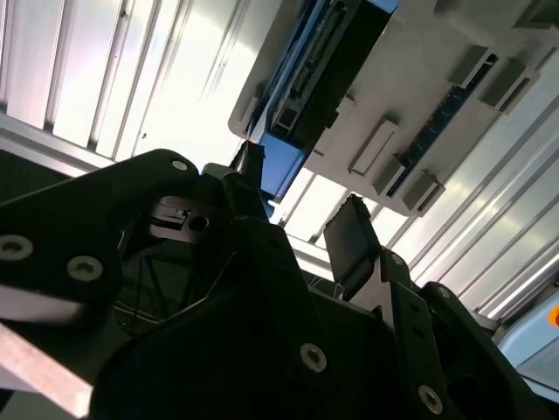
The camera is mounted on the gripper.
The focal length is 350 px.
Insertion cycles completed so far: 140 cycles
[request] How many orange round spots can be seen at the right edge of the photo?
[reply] One
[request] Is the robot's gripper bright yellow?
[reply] No, the gripper is black.
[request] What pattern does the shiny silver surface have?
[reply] Straight parallel grooves
[request] Say which is nearer to the lens: the spot near 410,93 or the point at 479,185.
[reply] The spot near 410,93.
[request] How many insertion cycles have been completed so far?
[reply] 140 cycles
